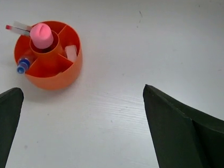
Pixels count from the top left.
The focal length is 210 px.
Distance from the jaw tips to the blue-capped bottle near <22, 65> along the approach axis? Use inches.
7.0
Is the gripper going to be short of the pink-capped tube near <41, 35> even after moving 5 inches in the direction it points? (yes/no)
yes
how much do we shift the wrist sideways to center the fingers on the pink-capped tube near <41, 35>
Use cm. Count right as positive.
-8.7
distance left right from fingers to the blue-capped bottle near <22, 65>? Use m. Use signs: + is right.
-0.123
